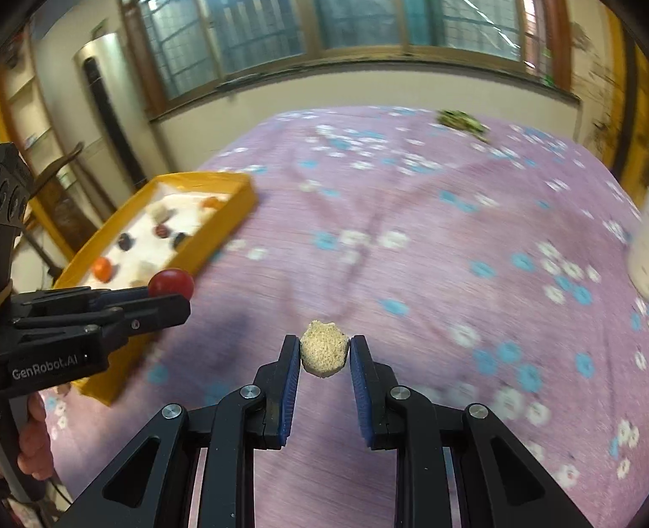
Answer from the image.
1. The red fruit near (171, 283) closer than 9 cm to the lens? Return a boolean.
false
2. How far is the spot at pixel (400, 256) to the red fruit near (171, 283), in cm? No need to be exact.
approximately 18 cm
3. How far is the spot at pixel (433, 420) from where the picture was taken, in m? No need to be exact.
approximately 0.06 m
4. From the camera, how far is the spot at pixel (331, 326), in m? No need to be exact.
approximately 0.12 m
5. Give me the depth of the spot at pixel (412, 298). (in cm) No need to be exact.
approximately 19 cm
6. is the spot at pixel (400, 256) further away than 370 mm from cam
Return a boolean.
false
